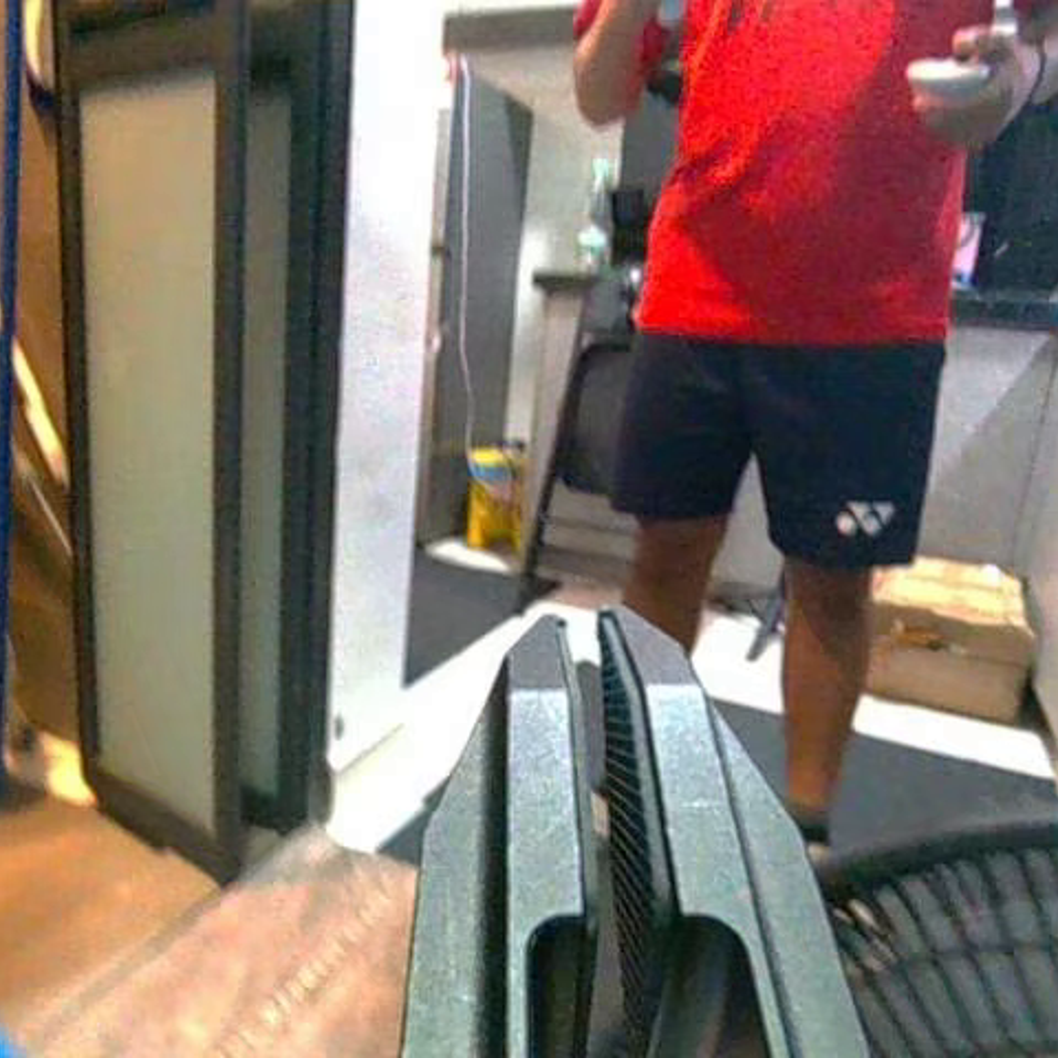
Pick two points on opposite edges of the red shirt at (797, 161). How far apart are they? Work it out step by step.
Real span ≈ 29.3 cm
Endpoints: (679, 145), (962, 185)
Apparent span = sqrt((962 - 679)^2 + (185 - 145)^2) = 286 px
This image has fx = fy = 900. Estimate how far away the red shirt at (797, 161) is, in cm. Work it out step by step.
Distance from the camera = focal length * real span / apparent span = 900 * 29.3 / 286 = 92.2 cm
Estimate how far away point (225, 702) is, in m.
1.01
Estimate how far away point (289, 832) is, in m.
1.14
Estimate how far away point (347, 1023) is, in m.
0.86
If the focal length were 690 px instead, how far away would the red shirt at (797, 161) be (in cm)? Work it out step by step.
Distance from the camera = focal length * real span / apparent span = 690 * 29.3 / 286 = 70.7 cm
